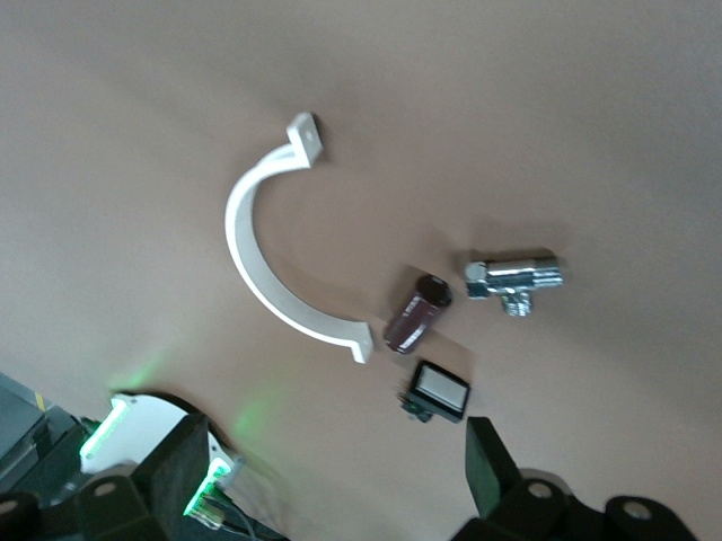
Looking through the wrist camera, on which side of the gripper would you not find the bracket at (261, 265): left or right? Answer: Right
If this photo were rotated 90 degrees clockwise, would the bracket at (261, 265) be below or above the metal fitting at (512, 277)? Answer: Above
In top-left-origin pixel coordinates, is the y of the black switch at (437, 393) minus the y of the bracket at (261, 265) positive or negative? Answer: Positive
